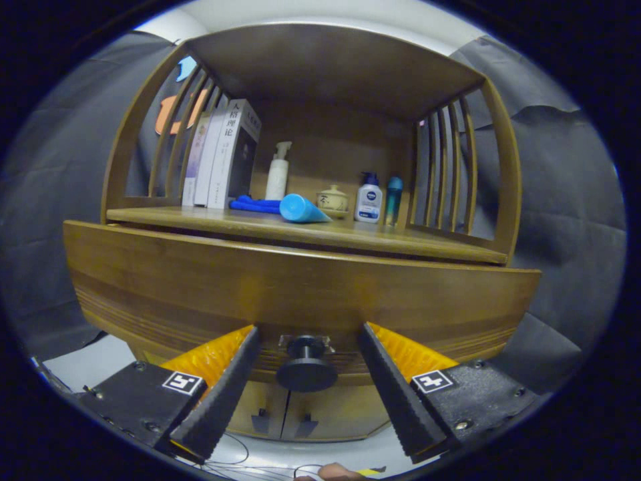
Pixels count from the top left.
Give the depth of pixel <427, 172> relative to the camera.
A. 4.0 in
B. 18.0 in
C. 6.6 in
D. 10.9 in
B. 18.0 in
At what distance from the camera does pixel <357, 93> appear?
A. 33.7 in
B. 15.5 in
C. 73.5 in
B. 15.5 in
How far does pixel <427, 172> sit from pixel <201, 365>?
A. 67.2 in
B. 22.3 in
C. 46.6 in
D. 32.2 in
B. 22.3 in
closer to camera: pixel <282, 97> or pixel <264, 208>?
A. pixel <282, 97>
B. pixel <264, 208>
B. pixel <264, 208>
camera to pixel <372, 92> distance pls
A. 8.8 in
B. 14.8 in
B. 14.8 in
